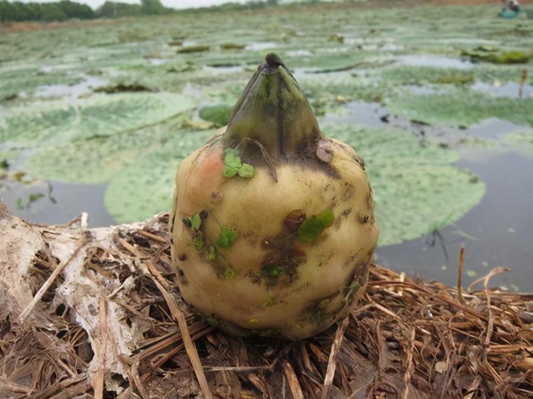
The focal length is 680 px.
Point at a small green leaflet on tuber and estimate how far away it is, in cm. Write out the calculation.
Pixel: (315, 225)
Endpoints: (298, 237), (332, 213)
Size in pixels = √((332 − 298)² + (237 − 213)²) = 42 px
Real size ≈ 1.9 cm
Distance = focal length × real size ÷ size in pixels = 680 × 1.9 ÷ 42 = 30.8 cm
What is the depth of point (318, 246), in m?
0.310
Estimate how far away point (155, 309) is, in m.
0.367
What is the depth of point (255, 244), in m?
0.308
